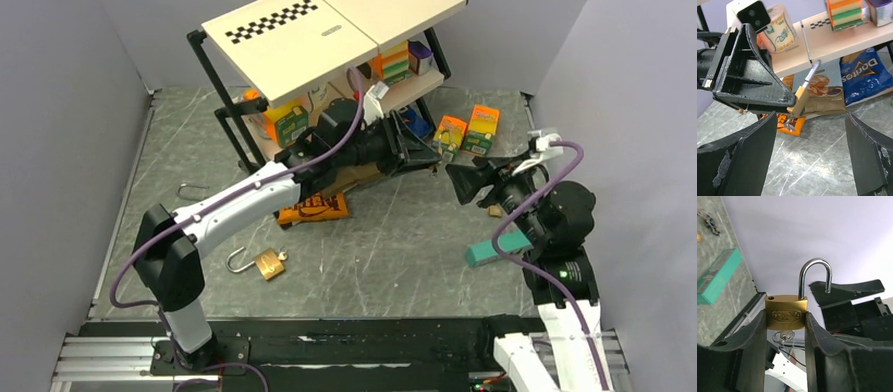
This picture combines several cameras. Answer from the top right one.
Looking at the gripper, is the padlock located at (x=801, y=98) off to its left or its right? left
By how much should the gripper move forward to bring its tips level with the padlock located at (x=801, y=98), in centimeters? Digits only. 3.7
